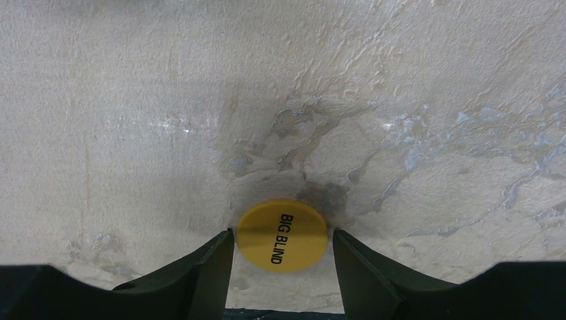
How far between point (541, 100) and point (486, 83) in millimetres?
26

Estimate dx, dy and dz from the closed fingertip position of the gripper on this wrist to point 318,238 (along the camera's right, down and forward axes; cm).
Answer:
(1.8, 0.3, 0.3)

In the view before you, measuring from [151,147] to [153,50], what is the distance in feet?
0.137

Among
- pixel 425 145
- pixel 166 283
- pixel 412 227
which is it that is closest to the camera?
pixel 166 283

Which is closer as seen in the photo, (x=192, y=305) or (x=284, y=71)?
(x=192, y=305)

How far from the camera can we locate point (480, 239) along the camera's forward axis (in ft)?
0.502

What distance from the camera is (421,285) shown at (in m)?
0.070

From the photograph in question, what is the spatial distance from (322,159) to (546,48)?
9.4 centimetres

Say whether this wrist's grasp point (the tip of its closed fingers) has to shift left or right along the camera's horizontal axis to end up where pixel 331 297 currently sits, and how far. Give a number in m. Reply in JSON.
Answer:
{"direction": "right", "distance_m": 0.029}

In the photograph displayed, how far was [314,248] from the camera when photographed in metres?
0.153

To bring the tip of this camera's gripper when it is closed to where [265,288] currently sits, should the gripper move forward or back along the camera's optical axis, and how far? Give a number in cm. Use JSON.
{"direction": "forward", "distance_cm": 2.7}

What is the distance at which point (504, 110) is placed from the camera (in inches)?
4.70

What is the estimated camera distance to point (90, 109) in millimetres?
121

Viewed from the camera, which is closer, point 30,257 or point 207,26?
point 207,26

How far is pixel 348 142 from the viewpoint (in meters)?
0.127

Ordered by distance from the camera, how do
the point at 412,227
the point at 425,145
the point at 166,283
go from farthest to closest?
the point at 412,227
the point at 425,145
the point at 166,283

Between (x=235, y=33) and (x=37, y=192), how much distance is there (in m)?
0.127

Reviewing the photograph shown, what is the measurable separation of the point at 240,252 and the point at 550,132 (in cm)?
15.5

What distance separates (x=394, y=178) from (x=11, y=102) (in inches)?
6.68

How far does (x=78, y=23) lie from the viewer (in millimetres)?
105

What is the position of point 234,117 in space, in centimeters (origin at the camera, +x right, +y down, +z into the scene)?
(-2.3, -2.0, 12.2)

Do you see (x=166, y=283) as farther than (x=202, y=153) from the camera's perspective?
No

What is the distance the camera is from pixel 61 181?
5.45 inches

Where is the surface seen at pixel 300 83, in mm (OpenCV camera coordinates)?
(5, -32, 115)

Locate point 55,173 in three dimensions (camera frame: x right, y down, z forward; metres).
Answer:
(-0.111, 0.005, 0.136)

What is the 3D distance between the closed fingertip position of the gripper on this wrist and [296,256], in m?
0.018

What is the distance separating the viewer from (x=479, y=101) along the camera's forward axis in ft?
0.386
